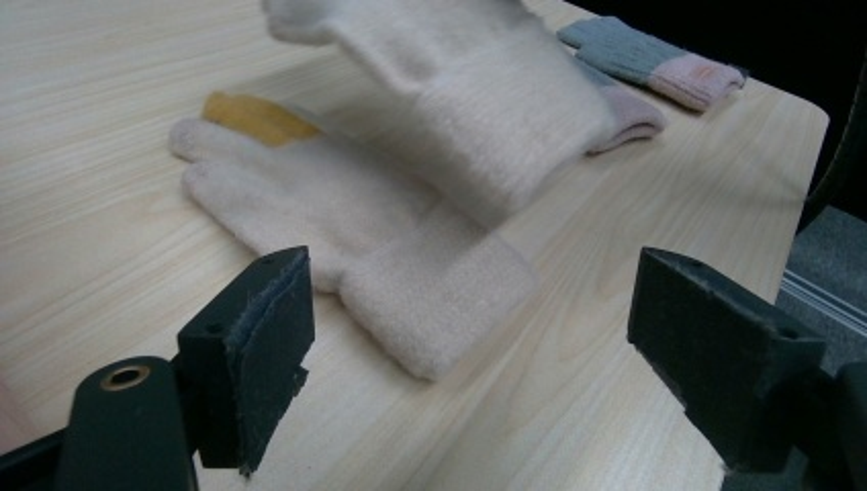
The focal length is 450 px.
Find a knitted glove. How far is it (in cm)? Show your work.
Pixel: (626, 54)
Edges: (566, 26), (726, 95)
Size in pixels = √((726 − 566)² + (95 − 26)²) = 174 px
Actual size ≈ 15.2 cm
Depth = focal length × actual size / size in pixels = 450 × 15.2 / 174 = 39.3 cm
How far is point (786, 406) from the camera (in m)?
0.07
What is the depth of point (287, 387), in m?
0.08
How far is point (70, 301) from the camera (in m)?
0.17
